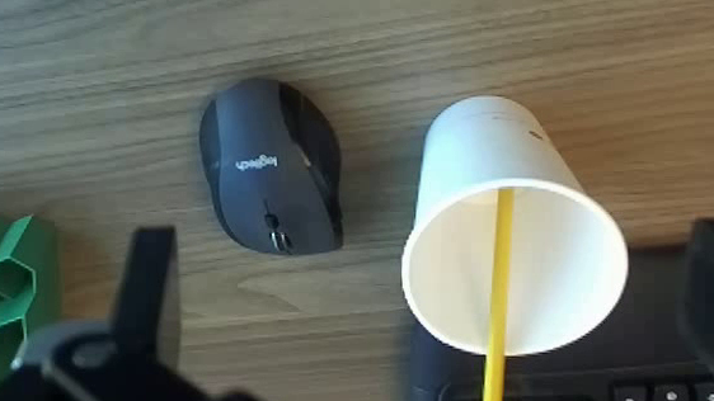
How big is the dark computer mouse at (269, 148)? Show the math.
True span: about 8.9 cm
Opposite edges: (267, 79), (273, 253)
Apparent span = sqrt((273 - 267)^2 + (253 - 79)^2) = 174 px
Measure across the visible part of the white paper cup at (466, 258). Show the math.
True span: about 8.6 cm
Opposite edges: (407, 304), (573, 177)
Apparent span = sqrt((573 - 407)^2 + (304 - 177)^2) = 209 px
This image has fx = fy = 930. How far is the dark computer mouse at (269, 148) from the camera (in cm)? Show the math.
Distance = focal length * true span / apparent span = 930 * 8.9 / 174 = 47.6 cm
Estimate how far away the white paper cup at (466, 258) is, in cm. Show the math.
Distance = focal length * true span / apparent span = 930 * 8.6 / 209 = 38.3 cm
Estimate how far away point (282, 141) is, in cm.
45.2
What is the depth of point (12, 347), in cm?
50.9
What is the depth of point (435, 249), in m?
0.410
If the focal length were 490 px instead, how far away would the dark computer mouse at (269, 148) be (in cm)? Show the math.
Distance = focal length * true span / apparent span = 490 * 8.9 / 174 = 25.1 cm
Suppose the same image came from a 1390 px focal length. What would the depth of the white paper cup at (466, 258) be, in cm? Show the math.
Distance = focal length * true span / apparent span = 1390 * 8.6 / 209 = 57.2 cm
